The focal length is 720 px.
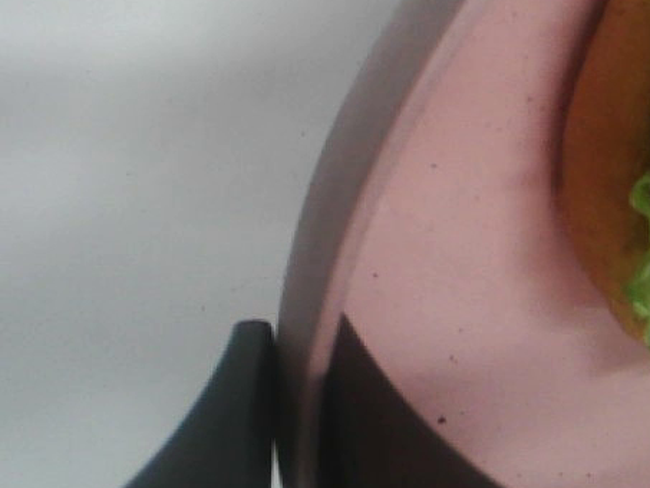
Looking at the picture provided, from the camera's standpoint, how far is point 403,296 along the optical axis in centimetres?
13.0

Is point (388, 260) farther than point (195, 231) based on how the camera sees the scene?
No

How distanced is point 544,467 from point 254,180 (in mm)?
130

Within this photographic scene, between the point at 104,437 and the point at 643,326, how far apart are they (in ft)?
0.613

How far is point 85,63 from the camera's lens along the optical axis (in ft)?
0.646

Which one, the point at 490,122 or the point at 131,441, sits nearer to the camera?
the point at 490,122

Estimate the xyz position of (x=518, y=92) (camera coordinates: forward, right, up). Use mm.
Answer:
(129, 34, 27)

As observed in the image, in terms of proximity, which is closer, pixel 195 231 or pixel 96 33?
pixel 96 33

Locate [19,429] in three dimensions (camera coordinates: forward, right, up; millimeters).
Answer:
(236, -100, -60)

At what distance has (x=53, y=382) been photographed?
0.773 ft

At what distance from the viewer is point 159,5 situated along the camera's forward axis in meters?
0.201

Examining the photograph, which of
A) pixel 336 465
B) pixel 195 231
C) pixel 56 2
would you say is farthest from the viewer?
pixel 195 231

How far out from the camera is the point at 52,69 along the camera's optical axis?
193mm

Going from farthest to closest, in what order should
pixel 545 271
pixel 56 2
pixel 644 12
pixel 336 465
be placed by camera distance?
pixel 56 2 > pixel 545 271 > pixel 644 12 > pixel 336 465

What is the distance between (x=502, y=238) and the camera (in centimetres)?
13.9

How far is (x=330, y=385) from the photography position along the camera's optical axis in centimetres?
9.5

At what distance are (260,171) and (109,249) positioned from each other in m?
0.057

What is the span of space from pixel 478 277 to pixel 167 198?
12.3cm

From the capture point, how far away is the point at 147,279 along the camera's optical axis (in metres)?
0.239

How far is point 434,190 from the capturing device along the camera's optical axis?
127 mm

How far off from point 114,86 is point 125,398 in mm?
112

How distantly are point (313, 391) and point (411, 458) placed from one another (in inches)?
0.67

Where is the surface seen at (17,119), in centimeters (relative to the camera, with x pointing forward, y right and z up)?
(19.4, -8.6, 3.4)
